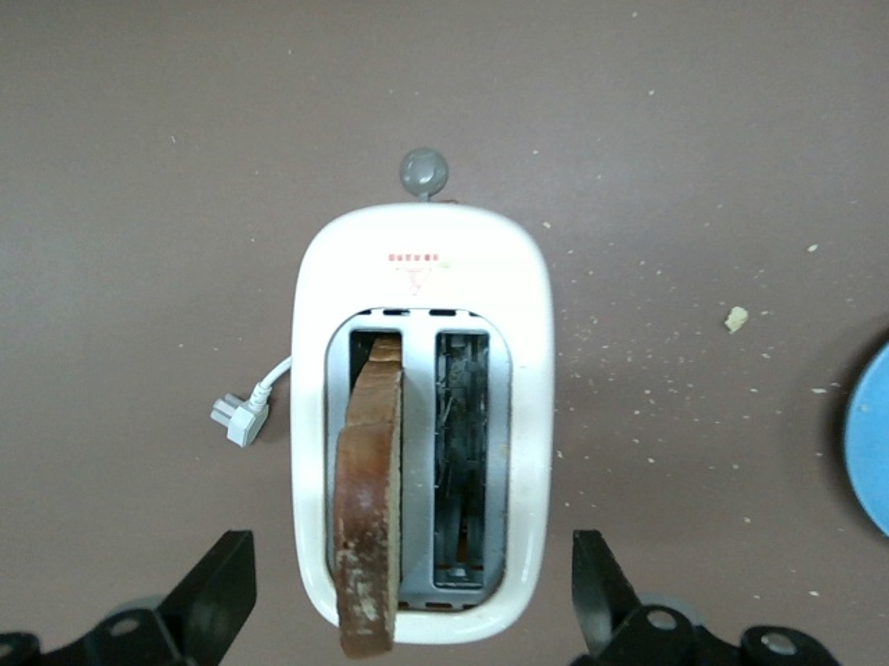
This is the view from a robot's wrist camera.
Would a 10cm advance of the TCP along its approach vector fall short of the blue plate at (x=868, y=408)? yes
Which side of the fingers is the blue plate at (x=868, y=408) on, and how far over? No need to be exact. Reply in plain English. To be in line with the blue plate at (x=868, y=408), the fingertips should slide 32cm right.
